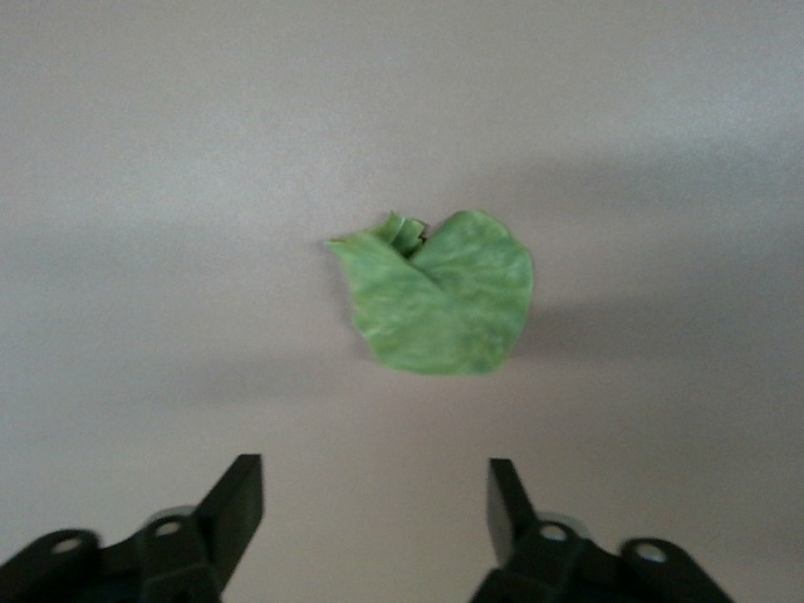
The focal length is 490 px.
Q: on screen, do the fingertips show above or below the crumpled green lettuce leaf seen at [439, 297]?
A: In the photo, the fingertips are below the crumpled green lettuce leaf seen at [439, 297].
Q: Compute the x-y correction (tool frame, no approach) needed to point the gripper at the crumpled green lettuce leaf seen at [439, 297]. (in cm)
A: Jog 3.0 cm to the right and 5.7 cm up.
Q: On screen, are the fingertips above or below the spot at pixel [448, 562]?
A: The fingertips appear above the spot at pixel [448, 562] in the photo.
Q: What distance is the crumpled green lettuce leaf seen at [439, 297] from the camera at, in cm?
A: The depth is 29.2 cm.
